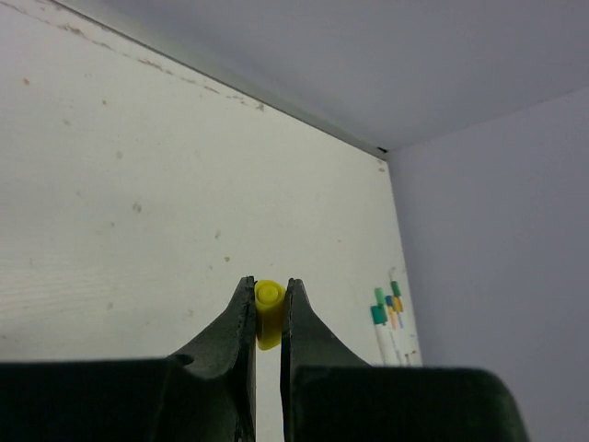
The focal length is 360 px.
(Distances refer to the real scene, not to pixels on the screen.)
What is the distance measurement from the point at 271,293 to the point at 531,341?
2.520 feet

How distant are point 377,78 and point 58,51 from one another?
39.3 centimetres

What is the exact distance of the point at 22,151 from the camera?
241mm

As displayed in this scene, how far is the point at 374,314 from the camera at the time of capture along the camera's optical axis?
62.1cm

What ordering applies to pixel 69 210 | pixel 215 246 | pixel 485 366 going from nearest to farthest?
pixel 69 210 → pixel 215 246 → pixel 485 366

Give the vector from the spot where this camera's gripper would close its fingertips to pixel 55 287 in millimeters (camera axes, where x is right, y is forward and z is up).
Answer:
(-158, 93, -19)

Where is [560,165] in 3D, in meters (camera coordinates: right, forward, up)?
(0.503, 0.687, 0.113)

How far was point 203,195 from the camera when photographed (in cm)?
36.6

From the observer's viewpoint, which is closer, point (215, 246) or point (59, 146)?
point (59, 146)

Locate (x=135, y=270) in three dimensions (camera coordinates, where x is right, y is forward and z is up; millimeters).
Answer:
(-134, 291, -38)

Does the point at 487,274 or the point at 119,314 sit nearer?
the point at 119,314

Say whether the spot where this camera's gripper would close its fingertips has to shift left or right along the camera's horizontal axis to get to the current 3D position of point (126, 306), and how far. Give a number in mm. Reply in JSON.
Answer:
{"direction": "left", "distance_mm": 128}

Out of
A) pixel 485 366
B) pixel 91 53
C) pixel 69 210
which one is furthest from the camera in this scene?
pixel 485 366

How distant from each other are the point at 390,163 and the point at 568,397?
59.1 cm

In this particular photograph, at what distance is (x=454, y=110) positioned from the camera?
2.208ft

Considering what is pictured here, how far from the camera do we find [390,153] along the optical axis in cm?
88.4

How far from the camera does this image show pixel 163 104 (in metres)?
0.346

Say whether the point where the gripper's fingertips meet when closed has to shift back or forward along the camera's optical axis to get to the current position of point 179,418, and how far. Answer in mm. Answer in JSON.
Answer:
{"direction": "back", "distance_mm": 114}

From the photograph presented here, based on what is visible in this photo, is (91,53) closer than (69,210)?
No

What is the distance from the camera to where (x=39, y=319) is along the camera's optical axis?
0.231 m

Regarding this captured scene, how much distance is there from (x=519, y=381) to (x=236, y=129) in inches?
28.44

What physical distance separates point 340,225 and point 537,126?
47.2cm

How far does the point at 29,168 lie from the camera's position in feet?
0.797

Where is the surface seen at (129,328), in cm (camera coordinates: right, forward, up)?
(-13.3, 27.8, -8.1)

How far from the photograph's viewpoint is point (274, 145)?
0.484 metres

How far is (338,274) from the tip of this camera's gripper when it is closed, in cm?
41.4

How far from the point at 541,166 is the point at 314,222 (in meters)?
0.505
